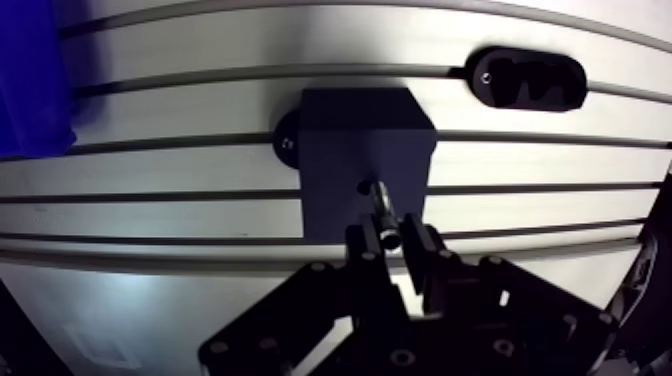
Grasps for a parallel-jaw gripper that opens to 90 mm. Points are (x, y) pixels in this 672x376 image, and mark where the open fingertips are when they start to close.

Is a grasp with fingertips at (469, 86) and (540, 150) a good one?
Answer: No

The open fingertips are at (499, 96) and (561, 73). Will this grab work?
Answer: No

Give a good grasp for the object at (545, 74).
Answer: [[525, 119], [536, 47]]

